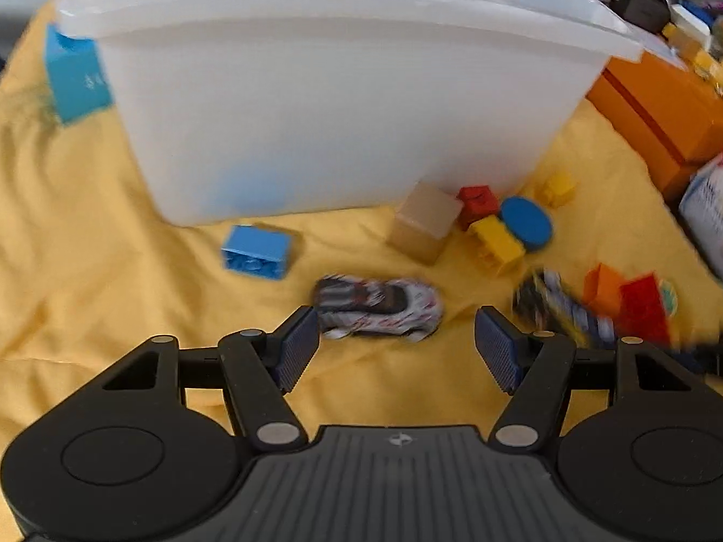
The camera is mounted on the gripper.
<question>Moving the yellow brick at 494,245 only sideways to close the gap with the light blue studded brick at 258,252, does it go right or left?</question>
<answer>left</answer>
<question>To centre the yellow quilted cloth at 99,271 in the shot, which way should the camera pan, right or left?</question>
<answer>left</answer>
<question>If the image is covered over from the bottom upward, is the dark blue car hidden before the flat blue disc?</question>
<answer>yes</answer>
